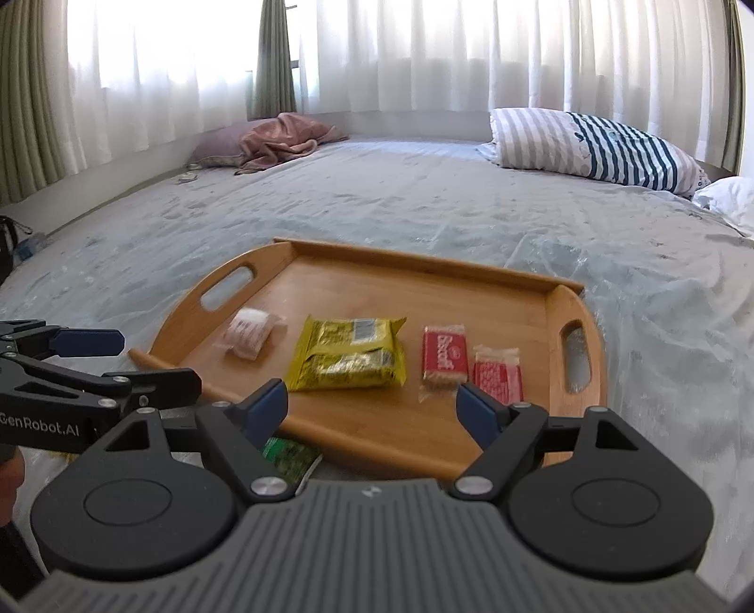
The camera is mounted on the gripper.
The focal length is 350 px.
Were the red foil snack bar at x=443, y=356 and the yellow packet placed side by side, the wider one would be the yellow packet.
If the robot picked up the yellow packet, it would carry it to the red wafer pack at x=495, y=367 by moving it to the right in the frame.
